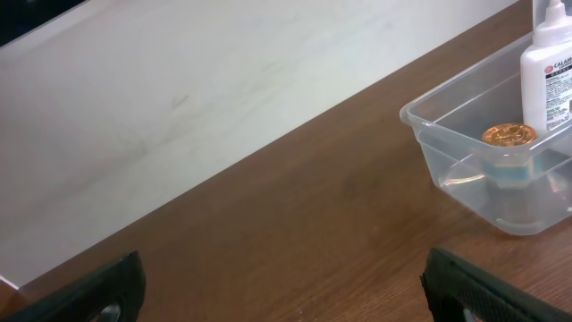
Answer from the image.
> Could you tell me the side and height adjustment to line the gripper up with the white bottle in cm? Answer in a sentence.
Pointing the fingers straight at the white bottle calls for a shift of 23.5 cm right and 4.2 cm up.
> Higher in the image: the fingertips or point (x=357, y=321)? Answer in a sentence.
In the image, the fingertips appear higher than point (x=357, y=321).
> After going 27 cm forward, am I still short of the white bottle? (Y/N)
N
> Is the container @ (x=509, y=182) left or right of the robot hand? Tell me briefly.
The container @ (x=509, y=182) is positioned to the gripper's right.
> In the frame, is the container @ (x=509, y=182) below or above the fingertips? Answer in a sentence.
The container @ (x=509, y=182) appears above the fingertips in the frame.
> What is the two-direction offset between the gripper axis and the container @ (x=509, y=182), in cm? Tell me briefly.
It's 16.5 cm right and 3.4 cm down.
